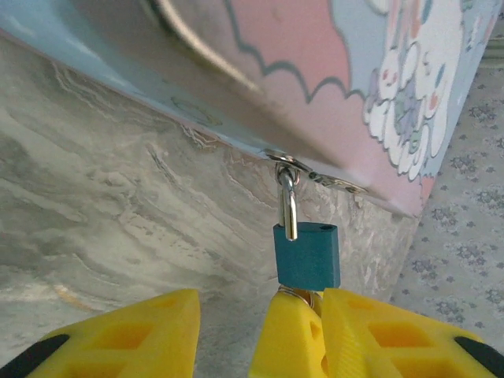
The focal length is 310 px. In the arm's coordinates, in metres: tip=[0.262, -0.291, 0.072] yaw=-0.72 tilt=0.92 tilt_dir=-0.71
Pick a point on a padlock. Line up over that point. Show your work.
Padlock: at (307, 255)
Where the gripper would land: (143, 237)
Error right in the image ≈ 0.026 m
Error up in the image ≈ 0.003 m
Image right, in the arm's axes = (cos(yaw), sin(yaw)) = (cos(-0.72), sin(-0.72)) = (0.752, -0.659)
Image up, in the arm's axes = (-sin(yaw), cos(yaw)) = (0.659, 0.752)
Move = error right · image right + error up · image up = 0.026 · (0.752, -0.659) + 0.003 · (0.659, 0.752) = (0.022, -0.015) m
New position = tip + move = (0.262, -0.291) + (0.022, -0.015) = (0.284, -0.306) m
Length of the move = √(0.022² + (-0.015)²) = 0.027 m
Lined up to begin with (within 0.02 m)? 0.027 ≥ 0.02, so no
